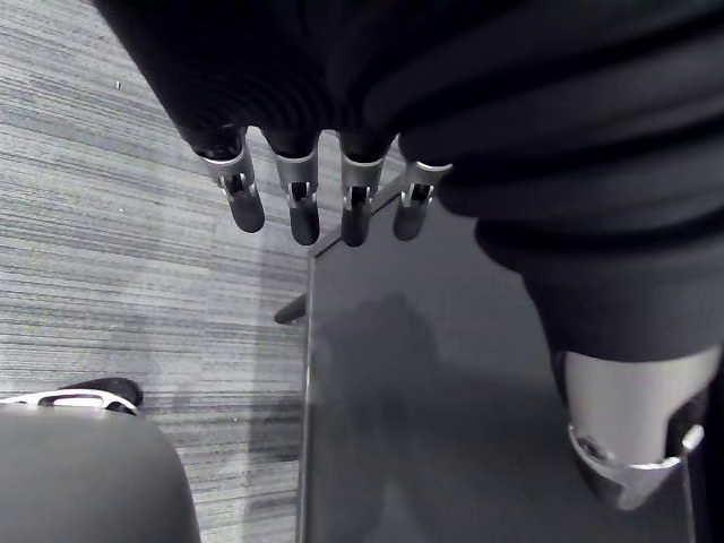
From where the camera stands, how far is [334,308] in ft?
1.172

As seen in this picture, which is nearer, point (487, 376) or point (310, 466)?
point (487, 376)

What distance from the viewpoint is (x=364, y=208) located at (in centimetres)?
16.0

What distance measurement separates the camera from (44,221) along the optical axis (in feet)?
1.573

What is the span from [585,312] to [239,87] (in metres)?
0.077

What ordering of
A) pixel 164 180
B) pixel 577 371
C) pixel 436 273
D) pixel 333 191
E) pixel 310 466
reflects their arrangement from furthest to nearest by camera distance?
pixel 333 191 → pixel 164 180 → pixel 310 466 → pixel 436 273 → pixel 577 371

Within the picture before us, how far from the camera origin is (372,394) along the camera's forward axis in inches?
10.71

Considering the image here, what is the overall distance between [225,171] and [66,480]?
0.135 meters

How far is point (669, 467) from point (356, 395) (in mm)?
224

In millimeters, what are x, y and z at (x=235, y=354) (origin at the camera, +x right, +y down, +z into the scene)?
(-229, 125, 578)

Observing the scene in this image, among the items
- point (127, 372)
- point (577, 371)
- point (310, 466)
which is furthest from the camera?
point (127, 372)

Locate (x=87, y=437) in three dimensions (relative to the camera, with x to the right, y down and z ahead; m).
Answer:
(-0.128, 0.071, 0.153)

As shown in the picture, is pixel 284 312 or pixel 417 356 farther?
pixel 284 312

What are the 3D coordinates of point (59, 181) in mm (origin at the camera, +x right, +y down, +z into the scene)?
(-456, -146, 495)

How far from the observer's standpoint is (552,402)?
0.144 metres

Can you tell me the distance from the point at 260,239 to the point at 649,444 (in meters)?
0.622

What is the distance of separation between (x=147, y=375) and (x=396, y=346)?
0.451 meters

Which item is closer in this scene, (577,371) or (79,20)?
(577,371)

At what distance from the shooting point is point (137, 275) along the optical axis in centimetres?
52.5

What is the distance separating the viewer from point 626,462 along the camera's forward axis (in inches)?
3.77

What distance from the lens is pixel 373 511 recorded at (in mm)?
251

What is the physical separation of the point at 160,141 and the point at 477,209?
0.670 meters

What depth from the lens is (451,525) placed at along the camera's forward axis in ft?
0.605
